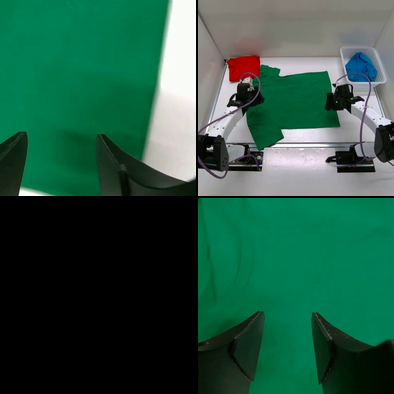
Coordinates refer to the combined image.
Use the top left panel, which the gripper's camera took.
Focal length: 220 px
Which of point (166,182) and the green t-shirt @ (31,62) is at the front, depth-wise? point (166,182)
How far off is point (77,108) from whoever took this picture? roughly 0.196 metres
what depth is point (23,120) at roughly 0.206 metres
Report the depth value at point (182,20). roughly 0.168 metres
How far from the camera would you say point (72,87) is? roughly 0.191 metres
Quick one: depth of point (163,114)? roughly 0.187 metres
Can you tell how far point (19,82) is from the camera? roughly 0.196 metres
